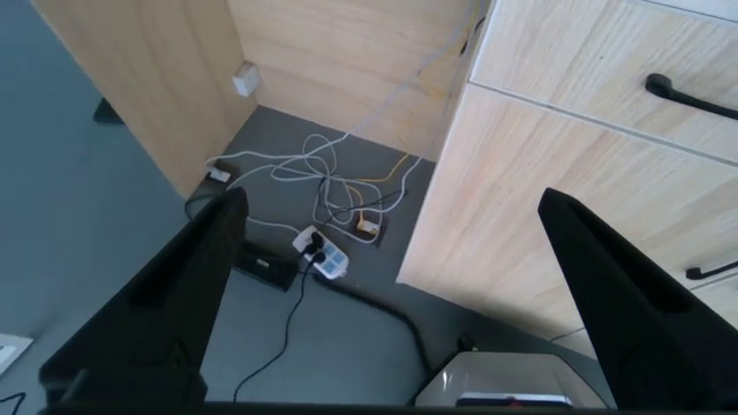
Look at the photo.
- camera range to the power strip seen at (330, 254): 103.0 centimetres
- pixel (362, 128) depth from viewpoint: 118.5 centimetres
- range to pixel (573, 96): 38.9 centimetres
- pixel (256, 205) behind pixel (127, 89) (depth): 30.4 centimetres
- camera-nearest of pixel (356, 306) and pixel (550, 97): pixel (550, 97)
